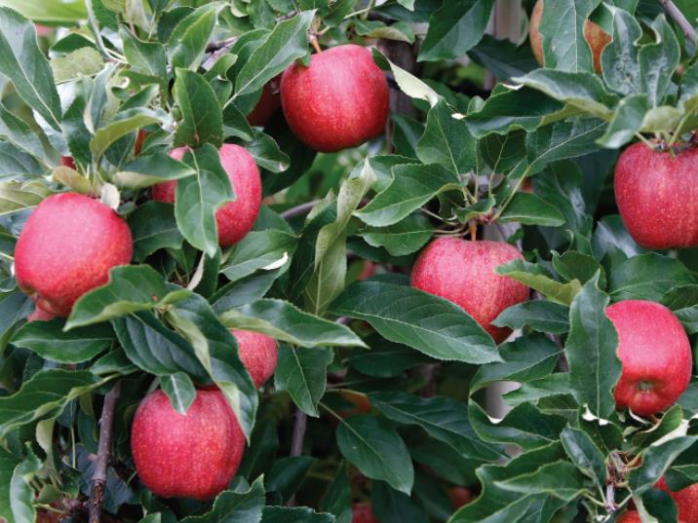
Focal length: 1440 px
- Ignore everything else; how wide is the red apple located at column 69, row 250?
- 6.8 cm.
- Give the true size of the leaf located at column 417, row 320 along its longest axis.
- 10.7 cm.
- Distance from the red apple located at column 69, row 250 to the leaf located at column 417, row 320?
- 23.5 cm.
